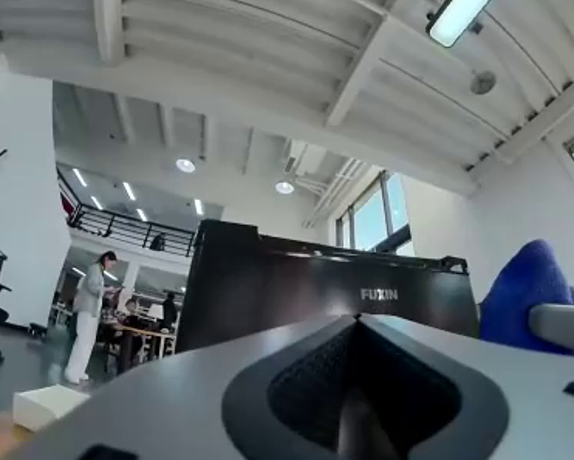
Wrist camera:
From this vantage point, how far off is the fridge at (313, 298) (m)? 0.25 meters
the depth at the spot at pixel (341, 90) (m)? 1.57 meters
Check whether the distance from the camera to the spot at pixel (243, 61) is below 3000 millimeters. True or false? True
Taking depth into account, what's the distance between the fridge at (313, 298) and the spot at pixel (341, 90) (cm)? 177 centimeters
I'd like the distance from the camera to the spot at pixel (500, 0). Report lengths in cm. 69 centimeters
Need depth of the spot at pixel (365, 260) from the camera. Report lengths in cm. 28 centimeters
